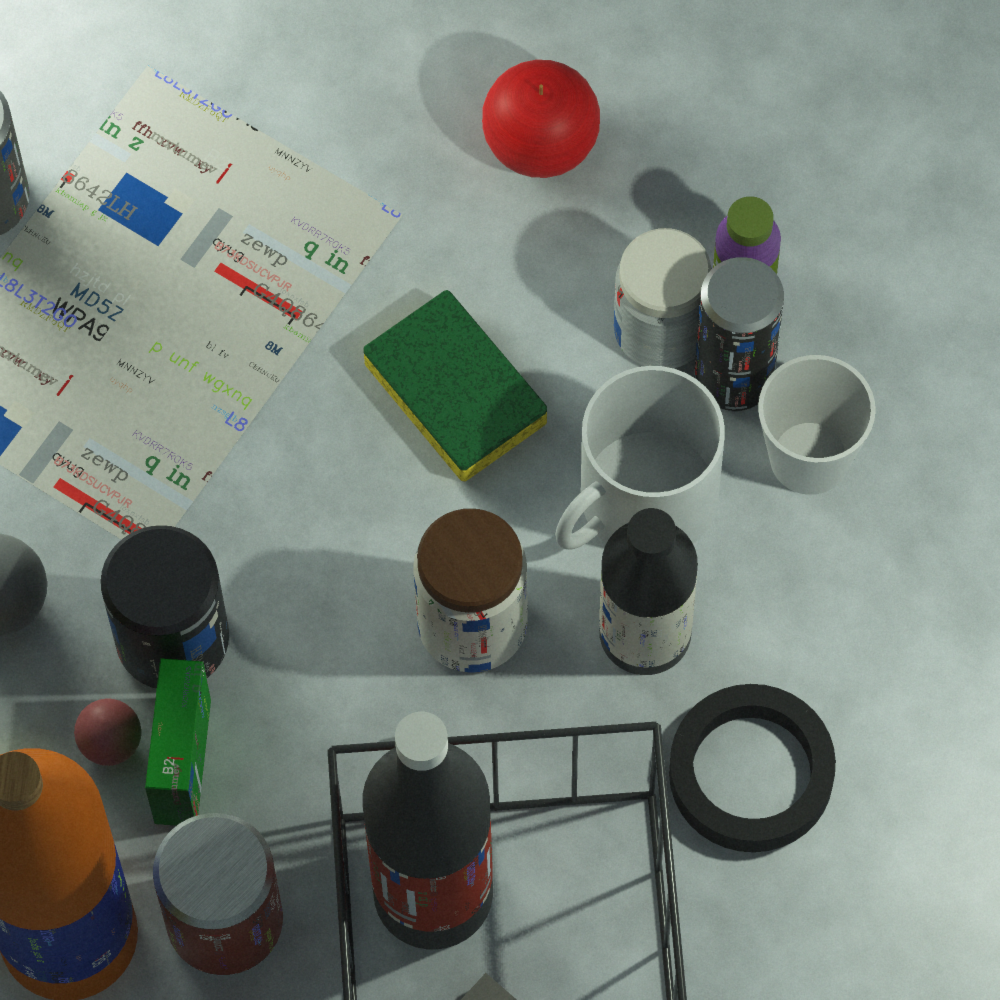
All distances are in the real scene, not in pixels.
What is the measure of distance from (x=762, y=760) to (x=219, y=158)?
562 millimetres

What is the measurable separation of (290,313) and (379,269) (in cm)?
6.8

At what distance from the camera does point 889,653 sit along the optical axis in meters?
2.834

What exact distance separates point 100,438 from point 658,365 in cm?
37.3

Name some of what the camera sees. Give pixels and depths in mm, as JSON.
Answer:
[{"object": "can", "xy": [164, 601], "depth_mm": 2734}, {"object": "box", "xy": [178, 741], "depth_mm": 2737}]

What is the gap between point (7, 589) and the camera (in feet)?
9.155

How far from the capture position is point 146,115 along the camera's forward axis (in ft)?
9.798

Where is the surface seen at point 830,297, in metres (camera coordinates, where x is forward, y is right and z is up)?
(2.931, 0.221, 0.136)

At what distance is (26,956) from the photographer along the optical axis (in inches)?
105.06

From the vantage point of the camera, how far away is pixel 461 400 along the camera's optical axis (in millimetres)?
2877

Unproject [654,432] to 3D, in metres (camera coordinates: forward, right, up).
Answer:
(2.890, 0.102, 0.045)

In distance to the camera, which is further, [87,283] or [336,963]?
[87,283]

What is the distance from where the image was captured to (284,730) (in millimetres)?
2818

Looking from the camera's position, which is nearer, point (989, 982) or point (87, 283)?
point (989, 982)

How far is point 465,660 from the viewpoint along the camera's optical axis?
2806 mm

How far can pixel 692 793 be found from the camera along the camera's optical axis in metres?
2.774

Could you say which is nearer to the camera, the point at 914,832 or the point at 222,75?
the point at 914,832

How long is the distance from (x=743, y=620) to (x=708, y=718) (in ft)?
0.273
